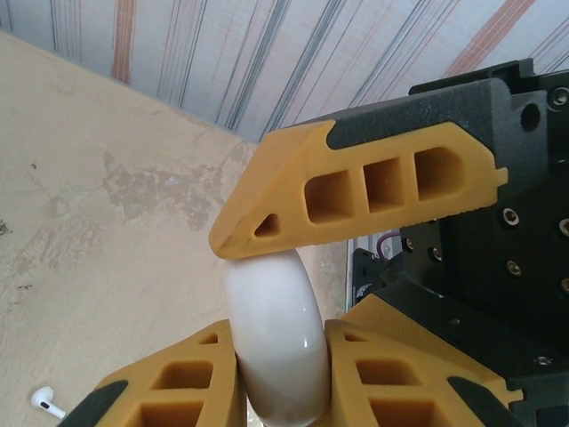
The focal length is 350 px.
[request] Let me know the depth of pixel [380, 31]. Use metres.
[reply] It's 0.535 m away.
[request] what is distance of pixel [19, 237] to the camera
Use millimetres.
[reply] Maybe 380 mm.
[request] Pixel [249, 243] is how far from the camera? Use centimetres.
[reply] About 7.8 cm.
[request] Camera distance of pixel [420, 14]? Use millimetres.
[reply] It's 510 mm away.
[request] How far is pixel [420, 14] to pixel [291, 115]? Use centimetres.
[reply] Close to 26.5 cm.
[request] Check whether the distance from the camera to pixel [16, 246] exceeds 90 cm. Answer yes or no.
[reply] No
